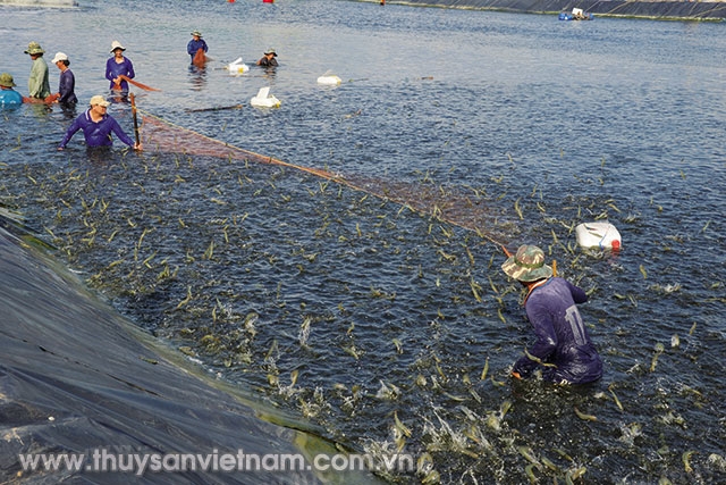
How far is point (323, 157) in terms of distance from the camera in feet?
67.1

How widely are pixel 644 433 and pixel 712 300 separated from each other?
4.74 meters

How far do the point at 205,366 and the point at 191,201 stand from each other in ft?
23.8

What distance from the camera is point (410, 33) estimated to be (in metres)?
59.9

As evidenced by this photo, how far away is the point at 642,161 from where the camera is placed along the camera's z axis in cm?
2088

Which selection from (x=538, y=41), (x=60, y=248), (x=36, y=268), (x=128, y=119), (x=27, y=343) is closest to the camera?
(x=27, y=343)

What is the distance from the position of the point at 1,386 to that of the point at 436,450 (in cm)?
522

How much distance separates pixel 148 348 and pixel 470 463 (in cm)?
493

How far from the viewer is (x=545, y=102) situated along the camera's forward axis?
30.1 m

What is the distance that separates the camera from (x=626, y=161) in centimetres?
2081

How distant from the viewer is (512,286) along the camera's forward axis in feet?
40.7

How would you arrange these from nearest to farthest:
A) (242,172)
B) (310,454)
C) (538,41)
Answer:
(310,454), (242,172), (538,41)

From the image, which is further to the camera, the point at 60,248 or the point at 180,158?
the point at 180,158

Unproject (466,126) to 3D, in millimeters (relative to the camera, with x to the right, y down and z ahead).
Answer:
(4147, -4623, 25031)

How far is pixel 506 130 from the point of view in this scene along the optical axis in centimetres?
2472

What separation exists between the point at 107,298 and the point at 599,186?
13.7 meters

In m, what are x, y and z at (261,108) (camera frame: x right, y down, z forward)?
(-4.31, -5.68, 26.59)

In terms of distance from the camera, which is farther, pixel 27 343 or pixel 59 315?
pixel 59 315

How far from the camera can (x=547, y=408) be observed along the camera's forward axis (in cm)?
899

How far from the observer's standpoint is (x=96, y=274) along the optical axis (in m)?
12.2

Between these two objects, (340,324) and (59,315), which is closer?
(59,315)

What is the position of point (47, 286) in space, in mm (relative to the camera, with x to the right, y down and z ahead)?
(-4711, 660, 9344)

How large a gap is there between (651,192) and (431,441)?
1277 centimetres
